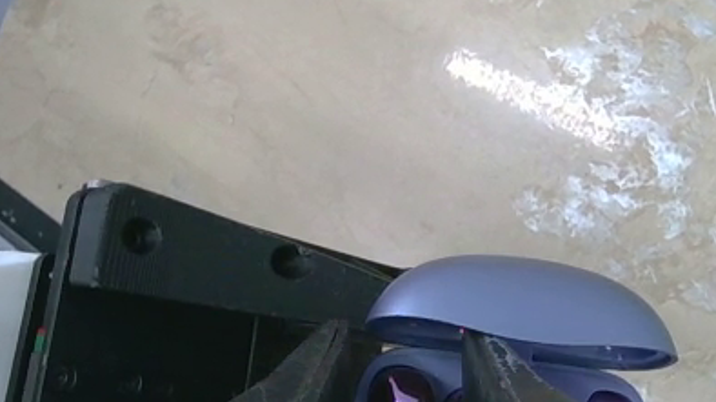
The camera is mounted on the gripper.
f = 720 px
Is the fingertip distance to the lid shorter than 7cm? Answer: Yes
